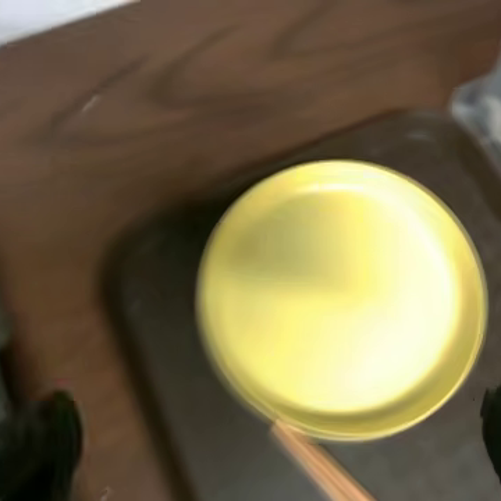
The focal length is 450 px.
Counting pixel columns from the left edge, does the yellow plate at [344, 301] come before the middle column?
1. yes 2. no

2. no

If each half of the frame held a separate inventory, which half's inventory, right or left, would contain the yellow plate at [344, 301]?
1. right 2. left

1. right

